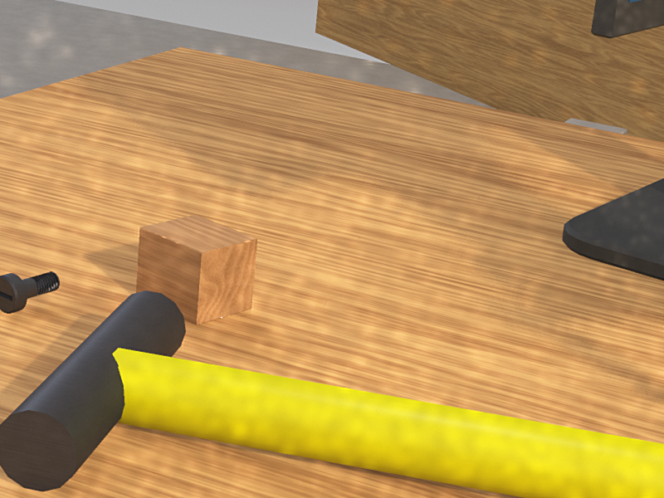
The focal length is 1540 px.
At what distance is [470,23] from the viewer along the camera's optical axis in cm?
506.1

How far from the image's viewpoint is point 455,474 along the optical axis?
1.598 ft

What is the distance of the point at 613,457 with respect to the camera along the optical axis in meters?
0.478

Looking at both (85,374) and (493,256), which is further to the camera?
(493,256)

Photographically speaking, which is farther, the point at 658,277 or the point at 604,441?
the point at 658,277

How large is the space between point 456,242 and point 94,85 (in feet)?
1.056

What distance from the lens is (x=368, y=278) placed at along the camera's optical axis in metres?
0.677

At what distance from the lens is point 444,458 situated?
0.485m

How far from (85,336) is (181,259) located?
49 millimetres

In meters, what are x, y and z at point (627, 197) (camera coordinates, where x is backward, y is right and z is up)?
(-0.803, 0.154, 0.027)

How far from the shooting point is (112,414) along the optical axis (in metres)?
0.492

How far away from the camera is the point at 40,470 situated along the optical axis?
46.7cm

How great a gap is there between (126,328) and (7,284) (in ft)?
0.281

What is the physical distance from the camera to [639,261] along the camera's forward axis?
715mm

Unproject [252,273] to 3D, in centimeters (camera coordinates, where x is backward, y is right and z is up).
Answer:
(-62.3, -3.2, -1.0)

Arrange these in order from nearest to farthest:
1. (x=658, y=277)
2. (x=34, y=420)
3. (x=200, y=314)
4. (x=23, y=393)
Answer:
1. (x=34, y=420)
2. (x=23, y=393)
3. (x=200, y=314)
4. (x=658, y=277)

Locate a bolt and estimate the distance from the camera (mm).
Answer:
[24, 290], 595 mm

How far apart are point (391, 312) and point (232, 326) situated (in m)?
0.071
